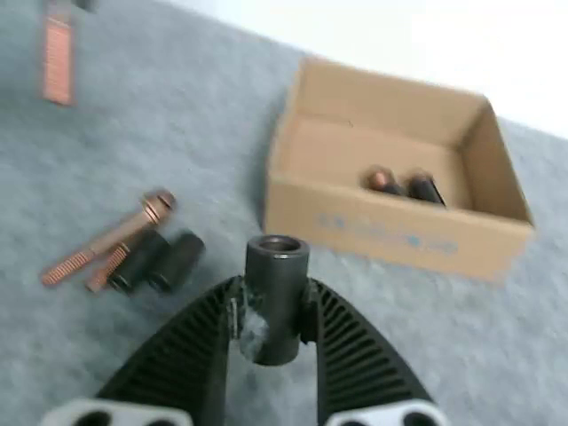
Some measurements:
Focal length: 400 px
**Of the two, the box @ (399,234) and the black sleeve @ (277,267), which is closest to the camera? Use a full sentence.**
Of the box @ (399,234) and the black sleeve @ (277,267), the shallower in depth is the black sleeve.

**If I'm looking through this camera, how far away is the spot at (135,234)? Use a full sentence.**
From where the picture was taken, the spot at (135,234) is about 23.0 centimetres away.

**depth from camera for the spot at (14,274)
Use a full sentence.**
The spot at (14,274) appears at a camera distance of 21.3 centimetres.

**Is the spot at (406,25) more distant from the camera than 50 centimetres?**
No

**Give the 3D distance separating the black sleeve @ (277,267) and the spot at (227,113). Use a full sentence.**
A straight line from the black sleeve @ (277,267) to the spot at (227,113) would be 25.6 centimetres long.

